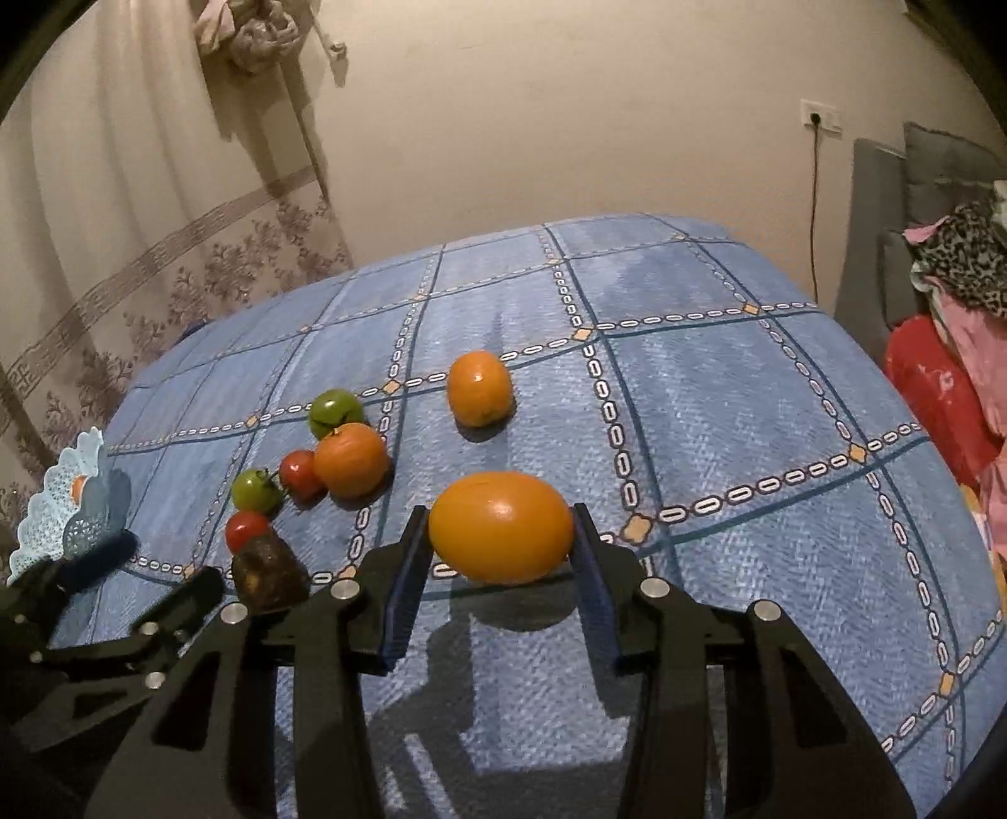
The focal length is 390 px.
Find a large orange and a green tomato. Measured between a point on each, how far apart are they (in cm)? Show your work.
Large orange: pixel (351, 458), depth: about 17.3 cm
Green tomato: pixel (253, 490), depth: about 17.8 cm
Offset across the image: about 6.7 cm
Depth offset = 17.8 - 17.3 = 0.5 cm
Total distance = sqrt(offset across the image^2 + depth offset^2) = sqrt(6.7^2 + 0.5^2) = 6.7 cm
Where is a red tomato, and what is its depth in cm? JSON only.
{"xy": [246, 524], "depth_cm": 16.0}
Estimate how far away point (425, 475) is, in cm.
18.9
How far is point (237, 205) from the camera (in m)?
0.605
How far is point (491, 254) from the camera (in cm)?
38.1
